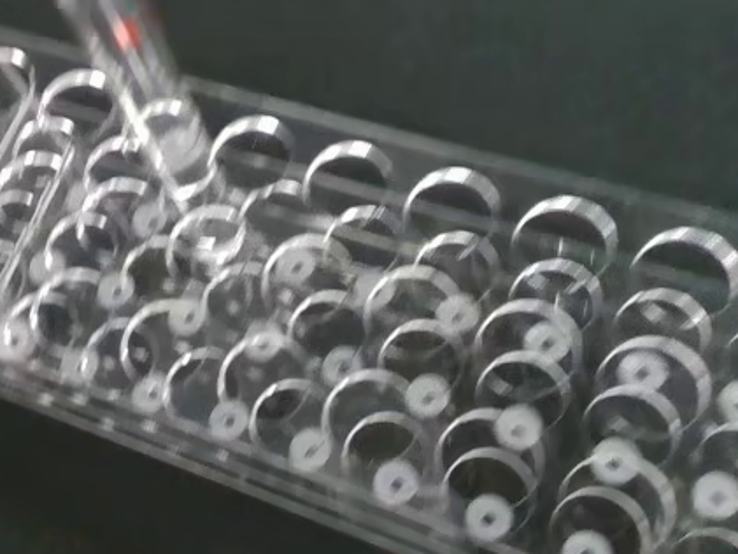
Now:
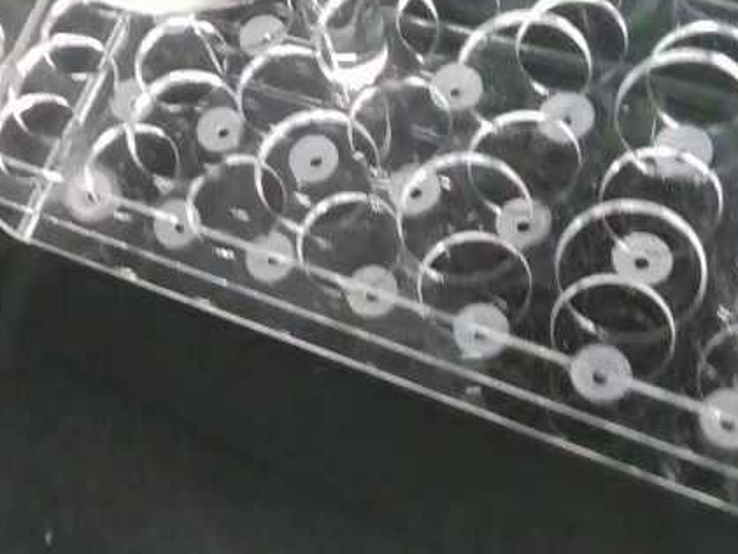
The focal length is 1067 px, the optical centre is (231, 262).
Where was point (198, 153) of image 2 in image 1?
[98, 309]
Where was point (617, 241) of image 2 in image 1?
[403, 382]
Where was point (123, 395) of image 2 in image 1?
[33, 501]
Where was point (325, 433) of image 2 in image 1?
[187, 530]
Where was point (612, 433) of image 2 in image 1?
[395, 528]
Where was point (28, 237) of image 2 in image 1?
out of view
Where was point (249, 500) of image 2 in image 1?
out of view
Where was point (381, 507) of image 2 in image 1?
out of view
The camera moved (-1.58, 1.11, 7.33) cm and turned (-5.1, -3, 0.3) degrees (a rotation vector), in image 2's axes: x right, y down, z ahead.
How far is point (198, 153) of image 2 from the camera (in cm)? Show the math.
In image 1: (98, 309)
Lens distortion: small
With the camera's turn undone = (98, 309) rotated by (5.1, 3, -0.3) degrees = (154, 214)
Parallax in y = 214 - 153 = 61 px
Pixels from centre = 214 - 262 = -48 px
Depth = (focal length * move down - pixels from centre * move ahead) / parallax = (1067 * 1.11 - (-48) * 7.33) / 61 = (1184.37 - (-351.84)) / 61 = 1536.21 / 61 = 25.2 cm
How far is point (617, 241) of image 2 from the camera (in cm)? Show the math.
In image 1: (403, 382)
Lens distortion: small
With the camera's turn undone = (403, 382) rotated by (5.1, 3, -0.3) degrees = (460, 286)
Parallax in x = 460 - 617 = -157 px
Pixels from centre = 460 - 231 = 229 px
Depth = (focal length * move right - pixels from centre * move ahead) / parallax = (1067 * (-1.58) - 229 * 7.33) / (-157) = (-1685.86 - 1678.57) / (-157) = -3364.43 / (-157) = 21.4 cm
